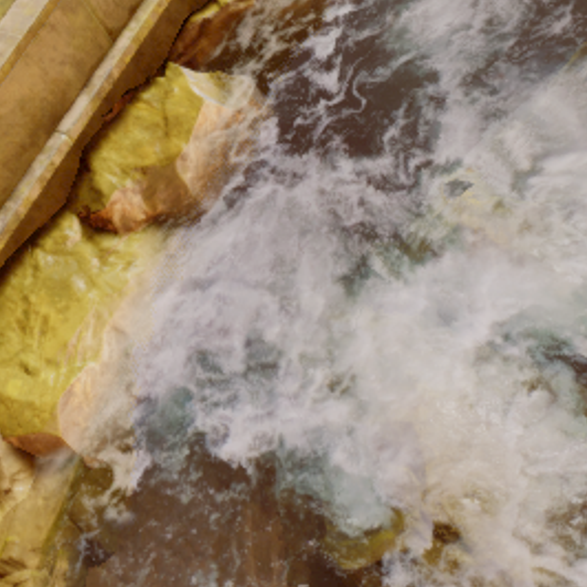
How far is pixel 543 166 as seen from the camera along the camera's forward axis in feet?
16.6

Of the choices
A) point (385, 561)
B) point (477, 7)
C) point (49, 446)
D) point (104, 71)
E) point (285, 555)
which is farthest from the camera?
point (477, 7)

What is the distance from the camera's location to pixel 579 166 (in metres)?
4.96

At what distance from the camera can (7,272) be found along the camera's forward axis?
200 inches

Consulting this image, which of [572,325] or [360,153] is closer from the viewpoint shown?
[572,325]

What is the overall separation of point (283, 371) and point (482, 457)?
151cm

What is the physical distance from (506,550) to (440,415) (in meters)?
0.82

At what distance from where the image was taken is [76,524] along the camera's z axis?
15.4 feet

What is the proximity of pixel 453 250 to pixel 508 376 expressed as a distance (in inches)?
36.4

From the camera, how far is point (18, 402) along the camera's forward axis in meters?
4.70

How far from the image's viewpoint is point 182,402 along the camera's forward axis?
5480mm

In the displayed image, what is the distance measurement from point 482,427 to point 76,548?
2.79 meters

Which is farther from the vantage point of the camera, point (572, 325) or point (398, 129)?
point (398, 129)

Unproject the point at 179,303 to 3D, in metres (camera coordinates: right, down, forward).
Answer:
(-0.92, 0.10, 5.48)

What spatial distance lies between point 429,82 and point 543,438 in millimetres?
3557

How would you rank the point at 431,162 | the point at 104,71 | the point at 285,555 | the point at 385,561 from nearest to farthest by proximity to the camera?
the point at 385,561, the point at 285,555, the point at 104,71, the point at 431,162

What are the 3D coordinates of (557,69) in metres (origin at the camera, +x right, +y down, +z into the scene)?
(2.04, -1.74, 6.12)

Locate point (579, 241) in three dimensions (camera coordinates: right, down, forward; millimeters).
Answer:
(1714, -290, 4663)

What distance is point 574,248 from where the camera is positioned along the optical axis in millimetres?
4639

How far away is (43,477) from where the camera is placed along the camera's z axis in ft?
15.5

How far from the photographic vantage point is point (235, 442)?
16.6 feet

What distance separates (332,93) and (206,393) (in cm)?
302

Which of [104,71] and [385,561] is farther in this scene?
[104,71]
